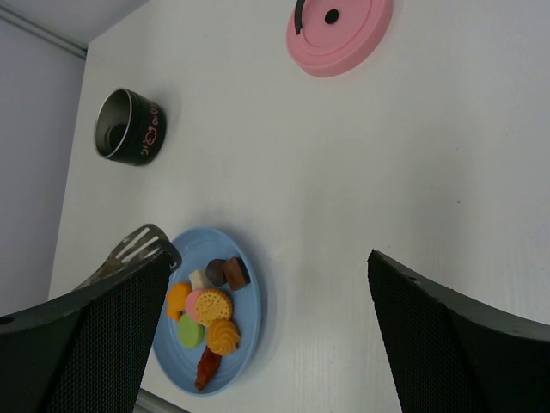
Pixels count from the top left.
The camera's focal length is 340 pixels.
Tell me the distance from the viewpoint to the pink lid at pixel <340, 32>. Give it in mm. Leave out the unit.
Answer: 358
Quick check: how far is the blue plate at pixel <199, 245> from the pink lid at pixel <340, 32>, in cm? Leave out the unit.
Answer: 30.5
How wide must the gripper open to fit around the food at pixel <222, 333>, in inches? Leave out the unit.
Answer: 1.6
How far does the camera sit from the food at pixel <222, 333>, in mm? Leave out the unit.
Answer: 385
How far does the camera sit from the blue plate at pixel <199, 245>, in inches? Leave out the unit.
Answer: 17.6
